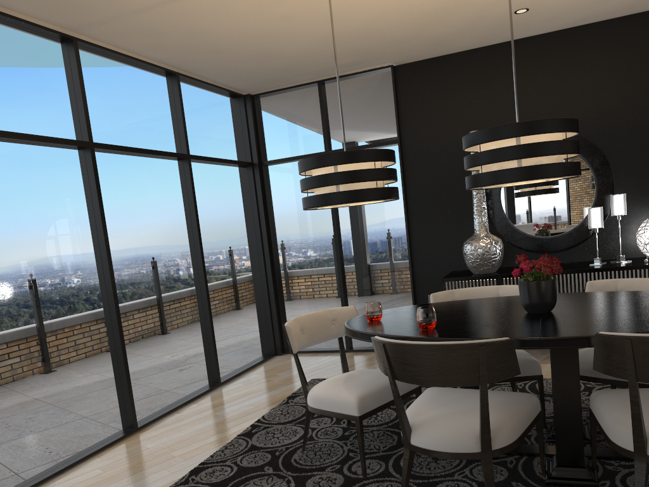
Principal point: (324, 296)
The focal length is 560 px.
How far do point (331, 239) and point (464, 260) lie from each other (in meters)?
1.35

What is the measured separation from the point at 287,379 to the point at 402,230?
1.82 metres

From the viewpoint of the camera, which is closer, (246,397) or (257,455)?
(257,455)

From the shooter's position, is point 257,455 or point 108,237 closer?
point 257,455

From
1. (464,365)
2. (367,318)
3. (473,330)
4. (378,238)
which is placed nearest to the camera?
(464,365)

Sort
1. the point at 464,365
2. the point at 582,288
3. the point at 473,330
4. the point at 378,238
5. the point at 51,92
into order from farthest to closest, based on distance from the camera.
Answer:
1. the point at 378,238
2. the point at 582,288
3. the point at 51,92
4. the point at 473,330
5. the point at 464,365

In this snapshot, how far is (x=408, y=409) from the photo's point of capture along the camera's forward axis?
2641 millimetres

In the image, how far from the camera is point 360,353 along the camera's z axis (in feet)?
18.7

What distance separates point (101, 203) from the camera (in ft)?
12.6

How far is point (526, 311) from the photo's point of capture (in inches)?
113

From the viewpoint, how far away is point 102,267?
3.88m

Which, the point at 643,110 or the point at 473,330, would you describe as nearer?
the point at 473,330

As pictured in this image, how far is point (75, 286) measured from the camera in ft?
12.0

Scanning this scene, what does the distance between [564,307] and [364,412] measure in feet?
3.79

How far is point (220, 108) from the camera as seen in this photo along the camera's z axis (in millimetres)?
5380

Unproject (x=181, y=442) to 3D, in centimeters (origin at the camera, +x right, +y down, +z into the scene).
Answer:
(-95, 97, 372)

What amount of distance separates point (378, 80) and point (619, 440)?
411 cm

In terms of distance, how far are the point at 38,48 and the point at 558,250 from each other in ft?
14.0

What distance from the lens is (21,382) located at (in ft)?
10.7

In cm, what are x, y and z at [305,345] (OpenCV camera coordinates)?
(-11, 28, 327)

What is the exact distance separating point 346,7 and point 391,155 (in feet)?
4.65

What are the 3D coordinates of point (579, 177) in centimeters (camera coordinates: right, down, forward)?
(220, -103, 482)

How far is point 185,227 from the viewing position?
478 centimetres
